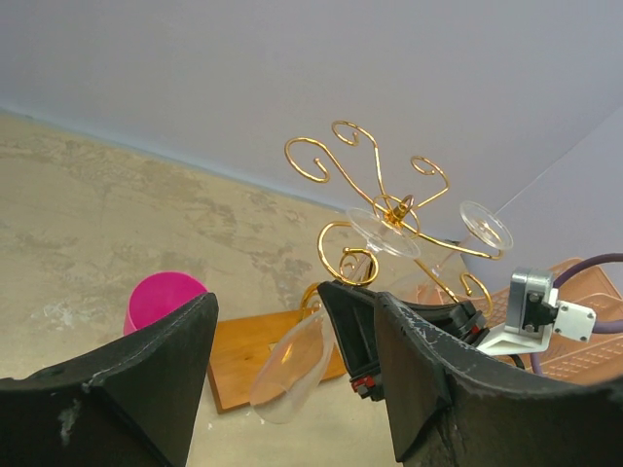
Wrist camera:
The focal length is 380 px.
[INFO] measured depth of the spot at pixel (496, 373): 7 cm
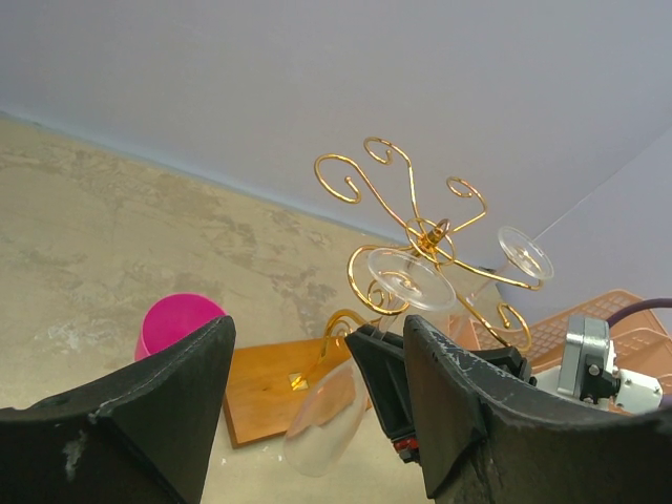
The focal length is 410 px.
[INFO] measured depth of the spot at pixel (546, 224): 101 cm
